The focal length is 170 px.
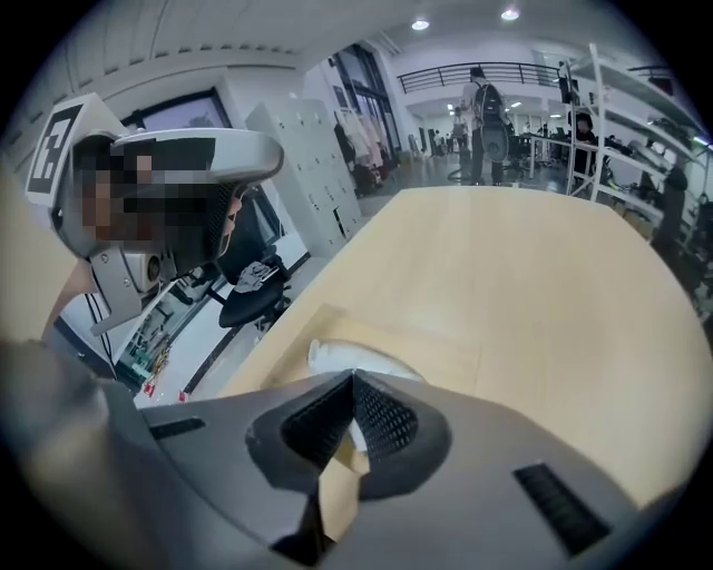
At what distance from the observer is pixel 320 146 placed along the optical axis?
151.1 cm

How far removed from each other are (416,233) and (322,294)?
0.914 ft

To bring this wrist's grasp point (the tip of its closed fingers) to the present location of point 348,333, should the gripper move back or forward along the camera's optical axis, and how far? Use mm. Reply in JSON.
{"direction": "forward", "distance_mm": 148}

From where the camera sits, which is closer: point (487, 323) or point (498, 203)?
point (487, 323)

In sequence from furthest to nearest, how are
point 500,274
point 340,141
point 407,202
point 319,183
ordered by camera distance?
1. point 340,141
2. point 319,183
3. point 407,202
4. point 500,274

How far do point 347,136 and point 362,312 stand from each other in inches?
112.99

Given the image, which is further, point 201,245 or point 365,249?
point 365,249

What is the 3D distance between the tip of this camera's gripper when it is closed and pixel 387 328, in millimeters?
145

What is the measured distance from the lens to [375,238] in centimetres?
43.7

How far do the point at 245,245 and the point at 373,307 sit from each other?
1202 mm

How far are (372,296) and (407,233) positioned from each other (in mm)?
226

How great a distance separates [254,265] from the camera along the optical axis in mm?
1095

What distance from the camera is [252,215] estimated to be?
102.5 cm

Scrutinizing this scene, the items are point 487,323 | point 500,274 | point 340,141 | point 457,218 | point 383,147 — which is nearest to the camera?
point 487,323

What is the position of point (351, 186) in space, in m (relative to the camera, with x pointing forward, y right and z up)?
(2.080, -0.047, 1.387)

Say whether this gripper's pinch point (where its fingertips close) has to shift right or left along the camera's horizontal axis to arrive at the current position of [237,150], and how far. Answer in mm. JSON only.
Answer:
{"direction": "left", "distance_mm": 57}

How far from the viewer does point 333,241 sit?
202.3 cm

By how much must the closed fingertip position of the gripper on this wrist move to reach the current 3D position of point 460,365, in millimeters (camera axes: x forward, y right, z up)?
(64, 132, -38)

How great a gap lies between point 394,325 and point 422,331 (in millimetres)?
41

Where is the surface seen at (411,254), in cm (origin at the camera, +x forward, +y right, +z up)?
(34.8, 12.1, 7.4)

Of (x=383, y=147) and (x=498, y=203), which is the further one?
(x=383, y=147)

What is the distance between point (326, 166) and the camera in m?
1.659

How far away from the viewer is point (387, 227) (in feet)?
1.536

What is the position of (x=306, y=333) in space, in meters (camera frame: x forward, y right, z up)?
(0.278, -0.082, -0.077)

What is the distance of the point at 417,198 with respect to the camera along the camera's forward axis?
0.585 metres

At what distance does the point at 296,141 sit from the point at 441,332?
1.955m

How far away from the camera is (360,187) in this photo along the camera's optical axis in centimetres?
270.0
